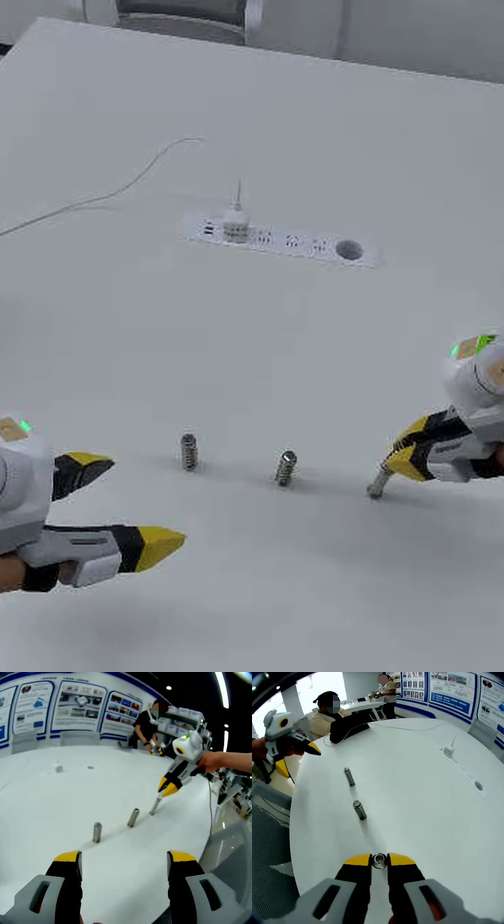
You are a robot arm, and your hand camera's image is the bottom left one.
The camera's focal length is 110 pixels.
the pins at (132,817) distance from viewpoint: 27.1 cm
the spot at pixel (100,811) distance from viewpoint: 30.8 cm
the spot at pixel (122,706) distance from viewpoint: 185.6 cm
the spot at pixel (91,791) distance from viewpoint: 37.2 cm
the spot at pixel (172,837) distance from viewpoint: 29.5 cm
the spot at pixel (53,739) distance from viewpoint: 150.6 cm
